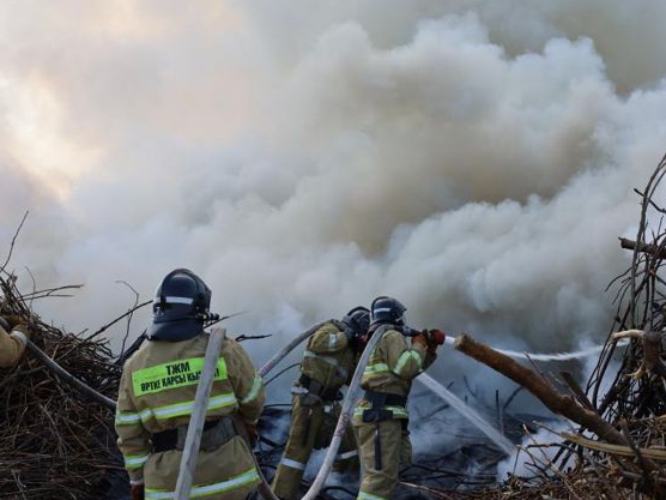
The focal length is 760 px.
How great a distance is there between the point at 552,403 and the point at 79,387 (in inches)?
259

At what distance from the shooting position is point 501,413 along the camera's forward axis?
397 inches

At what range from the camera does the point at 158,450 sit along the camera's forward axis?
460 centimetres

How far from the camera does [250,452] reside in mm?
4850

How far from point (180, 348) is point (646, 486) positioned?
2.77m

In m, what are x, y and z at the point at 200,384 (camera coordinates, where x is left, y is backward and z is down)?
(0.76, -4.38, 0.77)

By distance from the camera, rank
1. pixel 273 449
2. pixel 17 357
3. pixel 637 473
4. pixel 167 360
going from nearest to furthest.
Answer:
pixel 637 473, pixel 167 360, pixel 17 357, pixel 273 449

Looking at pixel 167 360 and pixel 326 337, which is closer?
pixel 167 360

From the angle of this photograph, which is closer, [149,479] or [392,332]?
[149,479]

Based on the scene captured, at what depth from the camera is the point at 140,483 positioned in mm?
4786

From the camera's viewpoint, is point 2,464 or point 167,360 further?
point 2,464

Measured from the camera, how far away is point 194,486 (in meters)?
4.50

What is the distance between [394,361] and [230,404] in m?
2.84

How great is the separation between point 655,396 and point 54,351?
664 centimetres

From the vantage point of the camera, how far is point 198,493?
448 cm

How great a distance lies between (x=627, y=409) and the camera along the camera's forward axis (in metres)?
5.26

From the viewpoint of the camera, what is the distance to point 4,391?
342 inches

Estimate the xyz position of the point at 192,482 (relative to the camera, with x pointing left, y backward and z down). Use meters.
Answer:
(0.79, -4.33, 1.32)

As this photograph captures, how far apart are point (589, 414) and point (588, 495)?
3.90 ft

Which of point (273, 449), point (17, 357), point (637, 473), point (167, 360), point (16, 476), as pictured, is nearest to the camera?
point (637, 473)

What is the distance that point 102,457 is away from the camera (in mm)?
8449

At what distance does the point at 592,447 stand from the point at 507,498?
2925 millimetres

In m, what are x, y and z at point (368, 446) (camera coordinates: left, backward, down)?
(-0.34, -7.20, 1.87)
